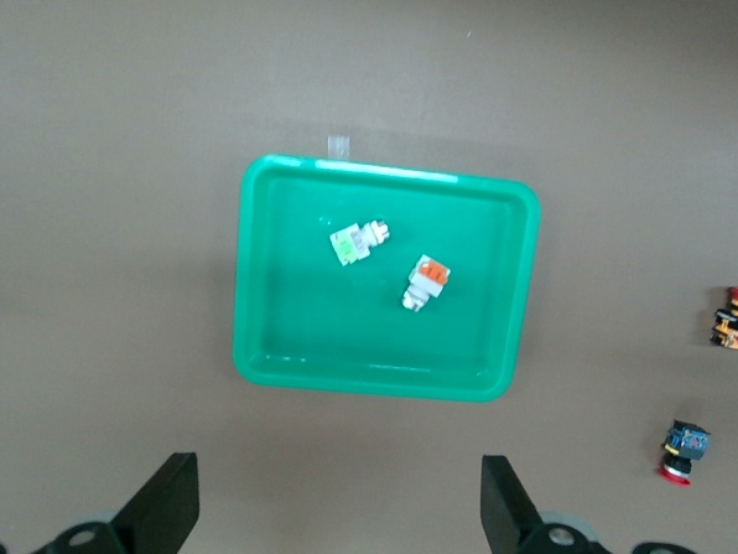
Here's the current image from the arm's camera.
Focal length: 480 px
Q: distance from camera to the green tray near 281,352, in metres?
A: 0.582 metres
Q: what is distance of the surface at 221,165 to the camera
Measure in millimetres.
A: 538 millimetres
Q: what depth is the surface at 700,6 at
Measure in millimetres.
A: 530 millimetres
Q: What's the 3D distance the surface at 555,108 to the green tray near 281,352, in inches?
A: 16.8 inches
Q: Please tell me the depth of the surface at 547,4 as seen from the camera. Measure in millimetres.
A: 522 millimetres
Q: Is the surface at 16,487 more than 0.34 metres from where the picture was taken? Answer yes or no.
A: Yes
